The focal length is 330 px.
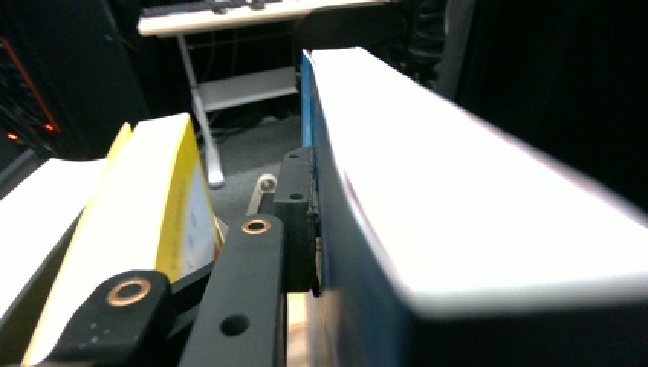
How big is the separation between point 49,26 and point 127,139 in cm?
162.6

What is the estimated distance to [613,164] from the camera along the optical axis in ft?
3.260

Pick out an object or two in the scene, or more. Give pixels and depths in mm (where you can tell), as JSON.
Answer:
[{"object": "thick blue-covered book", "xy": [459, 214]}, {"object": "yellow book", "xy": [164, 207], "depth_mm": 99}]

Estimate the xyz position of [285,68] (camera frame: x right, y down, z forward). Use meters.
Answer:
(-0.216, -0.645, 1.845)

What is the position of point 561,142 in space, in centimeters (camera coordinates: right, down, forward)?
(80.0, -13.8, 110.7)

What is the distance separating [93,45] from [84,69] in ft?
0.486

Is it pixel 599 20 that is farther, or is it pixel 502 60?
pixel 502 60

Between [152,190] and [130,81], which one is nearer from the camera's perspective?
[152,190]

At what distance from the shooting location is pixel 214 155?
5.954 feet

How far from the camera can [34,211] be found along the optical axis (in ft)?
0.384

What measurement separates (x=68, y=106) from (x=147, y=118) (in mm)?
450

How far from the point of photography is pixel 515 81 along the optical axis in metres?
1.188

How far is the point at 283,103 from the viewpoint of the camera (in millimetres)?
2122

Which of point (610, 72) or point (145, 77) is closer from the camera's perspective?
point (610, 72)

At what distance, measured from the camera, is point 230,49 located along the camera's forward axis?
174.1 cm

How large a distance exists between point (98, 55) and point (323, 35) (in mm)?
888

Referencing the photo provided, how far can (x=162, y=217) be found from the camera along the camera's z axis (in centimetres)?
9.5

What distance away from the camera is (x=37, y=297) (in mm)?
89
